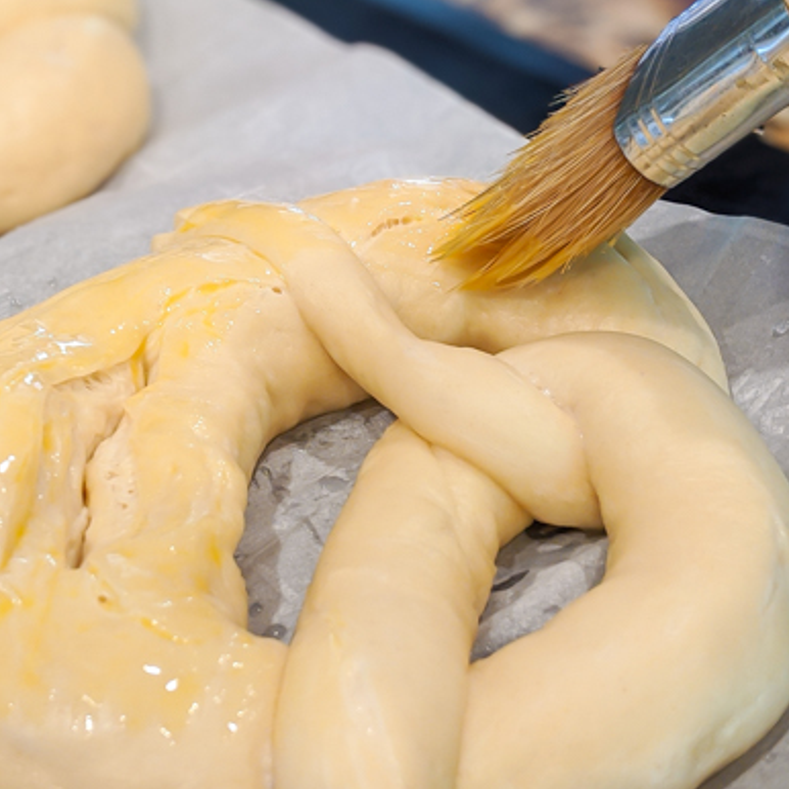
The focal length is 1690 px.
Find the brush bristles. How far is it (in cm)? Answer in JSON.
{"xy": [559, 191], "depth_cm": 26.2}
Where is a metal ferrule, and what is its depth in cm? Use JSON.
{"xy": [720, 68], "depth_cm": 24.3}
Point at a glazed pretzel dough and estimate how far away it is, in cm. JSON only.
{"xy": [375, 706], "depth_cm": 22.0}
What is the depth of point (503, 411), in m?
0.258
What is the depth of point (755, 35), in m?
0.239
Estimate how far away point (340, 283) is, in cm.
26.9
